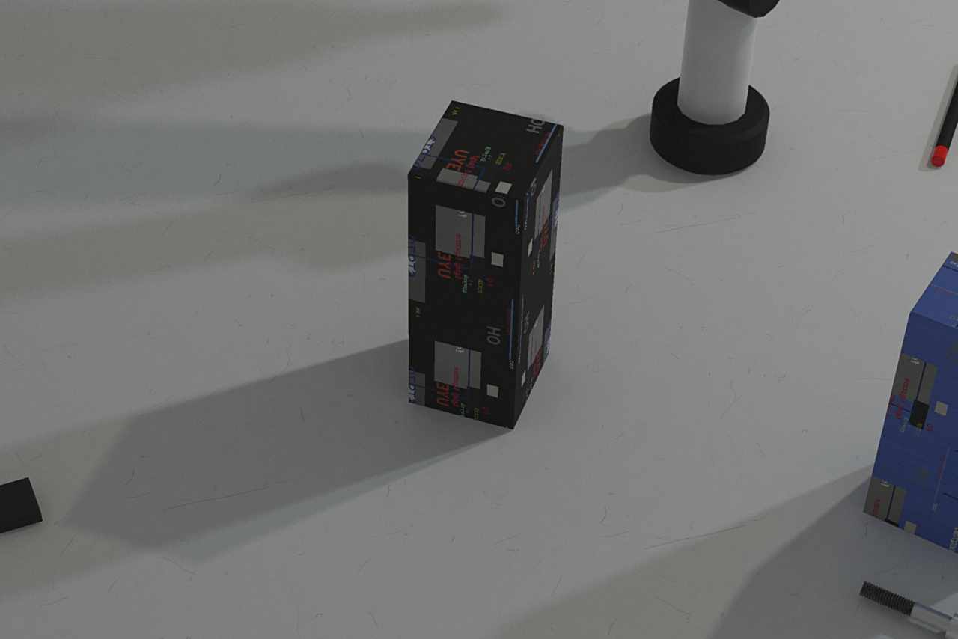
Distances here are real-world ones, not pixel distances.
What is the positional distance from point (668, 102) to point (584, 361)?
0.245 meters

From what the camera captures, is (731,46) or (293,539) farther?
(731,46)

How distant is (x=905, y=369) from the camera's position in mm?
1090

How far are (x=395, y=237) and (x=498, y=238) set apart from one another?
24.4cm

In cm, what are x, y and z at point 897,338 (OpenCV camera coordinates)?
(27.5, 1.3, 128.8)

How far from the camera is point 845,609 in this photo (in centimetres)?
112.2

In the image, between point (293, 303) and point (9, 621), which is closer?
point (9, 621)

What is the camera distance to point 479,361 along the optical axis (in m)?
1.189

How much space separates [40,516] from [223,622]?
13.4 cm

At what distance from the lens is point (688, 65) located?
54.10 inches

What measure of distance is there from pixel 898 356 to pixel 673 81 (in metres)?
0.283

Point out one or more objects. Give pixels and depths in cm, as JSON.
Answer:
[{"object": "bolt", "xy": [911, 609], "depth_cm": 111.0}]

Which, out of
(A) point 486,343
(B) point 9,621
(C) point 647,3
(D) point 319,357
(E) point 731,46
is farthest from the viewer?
(C) point 647,3

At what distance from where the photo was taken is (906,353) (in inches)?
42.62

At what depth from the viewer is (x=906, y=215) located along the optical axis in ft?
4.527

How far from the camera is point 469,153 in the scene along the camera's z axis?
1122 mm

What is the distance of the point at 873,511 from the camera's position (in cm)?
117.0

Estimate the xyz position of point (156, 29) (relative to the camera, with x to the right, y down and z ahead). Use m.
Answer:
(-0.251, -0.226, 1.526)
